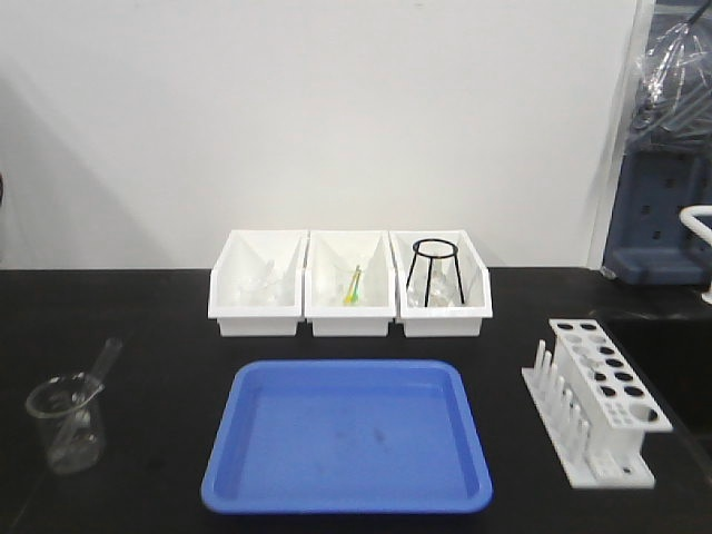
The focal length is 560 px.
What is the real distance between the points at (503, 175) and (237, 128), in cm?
54.1
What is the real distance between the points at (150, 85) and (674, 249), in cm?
111.4
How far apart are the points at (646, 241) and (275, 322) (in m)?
0.795
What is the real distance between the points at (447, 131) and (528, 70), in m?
0.189
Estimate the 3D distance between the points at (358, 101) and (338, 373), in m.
0.533
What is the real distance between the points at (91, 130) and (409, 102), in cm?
63.0
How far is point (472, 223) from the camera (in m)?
1.178
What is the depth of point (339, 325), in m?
0.970
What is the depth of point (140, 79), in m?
1.064
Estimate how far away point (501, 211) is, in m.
1.168
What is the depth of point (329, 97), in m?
1.074
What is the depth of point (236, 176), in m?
1.127
